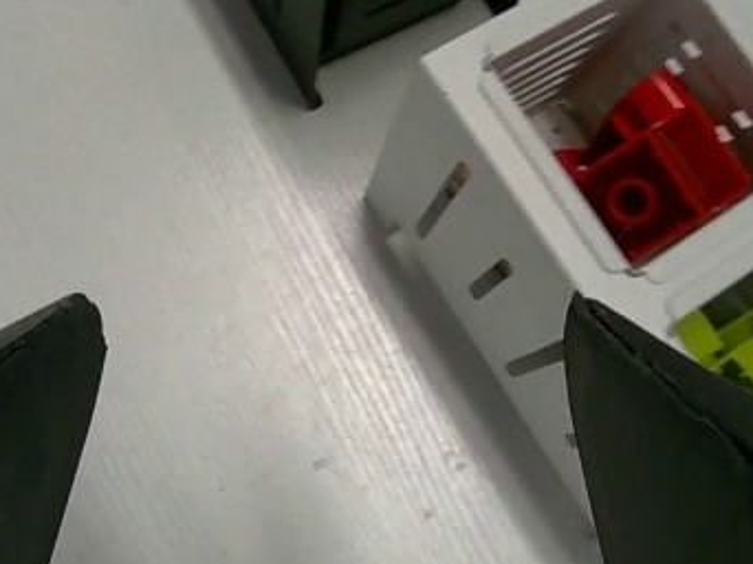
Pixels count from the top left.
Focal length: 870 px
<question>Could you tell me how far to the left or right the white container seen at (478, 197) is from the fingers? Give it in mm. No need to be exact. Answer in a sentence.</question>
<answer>The side offset from the fingertips to the white container works out to 39 mm right.</answer>
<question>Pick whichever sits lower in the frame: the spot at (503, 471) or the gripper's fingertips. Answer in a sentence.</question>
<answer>In the frame, the spot at (503, 471) appears lower than the gripper's fingertips.</answer>
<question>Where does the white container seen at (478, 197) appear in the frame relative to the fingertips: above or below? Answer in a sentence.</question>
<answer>The white container seen at (478, 197) appears above the fingertips in the frame.</answer>
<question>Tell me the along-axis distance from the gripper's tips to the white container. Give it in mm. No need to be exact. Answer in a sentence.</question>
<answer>Projected onto the approach axis, the distance from the fingertips to the white container comes to 92 mm.</answer>
